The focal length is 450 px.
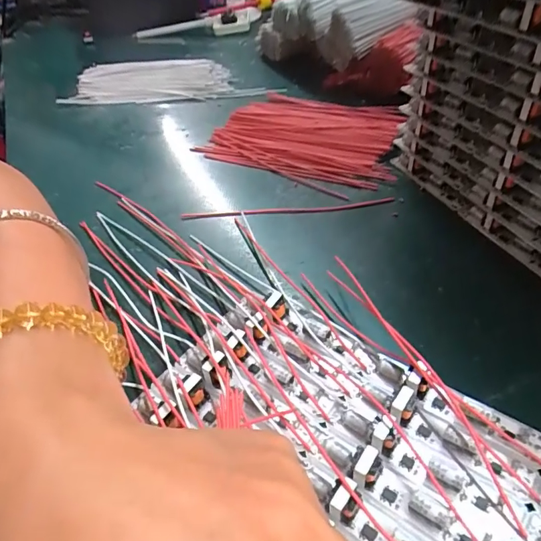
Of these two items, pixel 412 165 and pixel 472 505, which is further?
pixel 412 165

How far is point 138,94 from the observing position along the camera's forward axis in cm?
48.6

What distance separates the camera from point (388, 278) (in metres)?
0.255

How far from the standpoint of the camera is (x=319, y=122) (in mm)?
378

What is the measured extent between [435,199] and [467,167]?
0.096ft

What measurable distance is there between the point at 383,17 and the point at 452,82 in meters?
0.183

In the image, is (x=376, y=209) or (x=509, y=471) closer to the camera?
(x=509, y=471)

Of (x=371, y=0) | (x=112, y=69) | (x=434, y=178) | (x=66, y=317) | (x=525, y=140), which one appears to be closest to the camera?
(x=66, y=317)

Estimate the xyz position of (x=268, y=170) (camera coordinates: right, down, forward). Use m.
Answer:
(-0.001, -0.078, 0.348)

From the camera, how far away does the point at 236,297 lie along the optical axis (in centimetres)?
24.1

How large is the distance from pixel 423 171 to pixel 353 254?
9.3 centimetres

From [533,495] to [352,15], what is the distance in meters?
0.395

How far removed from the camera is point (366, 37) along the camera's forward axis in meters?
0.397

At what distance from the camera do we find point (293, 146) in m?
0.361

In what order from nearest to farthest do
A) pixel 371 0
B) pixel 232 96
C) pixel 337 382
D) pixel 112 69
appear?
pixel 337 382 < pixel 371 0 < pixel 232 96 < pixel 112 69

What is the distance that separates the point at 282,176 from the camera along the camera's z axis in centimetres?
34.1

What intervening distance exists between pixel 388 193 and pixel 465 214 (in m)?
0.052

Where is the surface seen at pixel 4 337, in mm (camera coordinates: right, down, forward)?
(-84, 21, 142)

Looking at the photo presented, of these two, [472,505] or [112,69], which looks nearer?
[472,505]

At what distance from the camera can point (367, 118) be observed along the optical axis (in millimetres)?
375

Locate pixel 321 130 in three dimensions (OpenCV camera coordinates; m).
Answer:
(0.042, -0.115, 0.370)

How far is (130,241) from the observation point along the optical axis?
0.970 ft

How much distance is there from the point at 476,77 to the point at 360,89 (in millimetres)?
196
